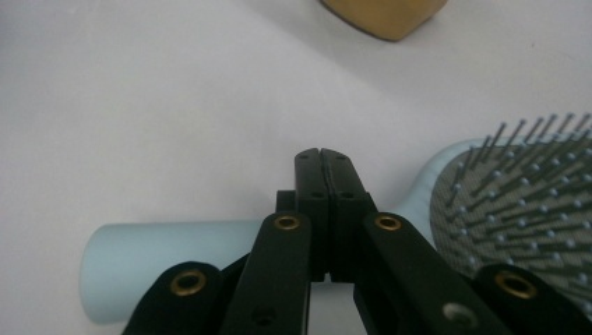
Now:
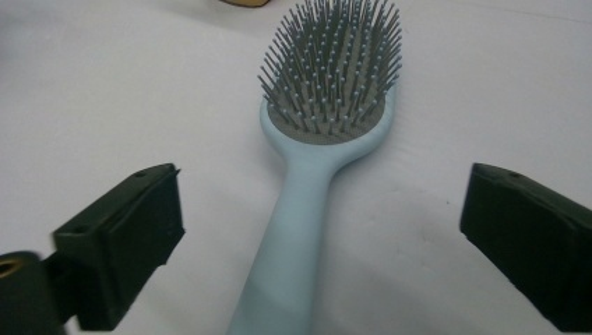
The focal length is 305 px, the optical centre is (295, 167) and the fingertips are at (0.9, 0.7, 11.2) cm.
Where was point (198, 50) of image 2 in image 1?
[308, 101]
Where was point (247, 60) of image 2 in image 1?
[384, 143]
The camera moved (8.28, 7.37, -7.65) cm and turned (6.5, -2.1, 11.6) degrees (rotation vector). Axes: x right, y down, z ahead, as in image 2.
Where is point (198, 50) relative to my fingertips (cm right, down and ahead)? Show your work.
In image 1: (308, 101)
Lens distortion: small
Corrected for the turn = (308, 101) rotated by (-6.5, 2.1, -11.6) degrees = (309, 134)
Shift in x = 309 − 198 = 111 px
Pixels from centre = 309 − 295 = 14 px
Depth = (focal length × move right − pixels from centre × move ahead) / shift = (305 × 8.28 − 14 × (-7.65)) / 111 = (2525.4 − (-107.1)) / 111 = 2632.5 / 111 = 23.7 cm
Right of the camera = (x − centre x) × depth / focal length = (198 − 295) × 23.7 / 305 = -7.5 cm
Down from the camera = (y − centre y) × depth / focal length = (50 − 167) × 23.7 / 305 = -9.1 cm
From the fingertips = (right, down, depth) − fingertips = (-7.5, -9.1, 23.7) − (0.9, 0.7, 11.2) = (-8.4, -9.8, 12.5) cm
Between the fingers? no
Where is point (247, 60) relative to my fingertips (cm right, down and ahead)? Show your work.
In image 1: (384, 143)
Lens distortion: small
Corrected for the turn = (384, 143) rotated by (-6.5, 2.1, -11.6) degrees = (392, 159)
Shift in x = 392 − 247 = 145 px
Pixels from centre = 392 − 295 = 97 px
Depth = (focal length × move right − pixels from centre × move ahead) / shift = (305 × 8.28 − 97 × (-7.65)) / 145 = (2525.4 − (-742.05)) / 145 = 3267.45 / 145 = 22.5 cm
Right of the camera = (x − centre x) × depth / focal length = (247 − 295) × 22.5 / 305 = -3.5 cm
Down from the camera = (y − centre y) × depth / focal length = (60 − 167) × 22.5 / 305 = -7.9 cm
From the fingertips = (right, down, depth) − fingertips = (-3.5, -7.9, 22.5) − (0.9, 0.7, 11.2) = (-4.4, -8.6, 11.3) cm
Between the fingers? no
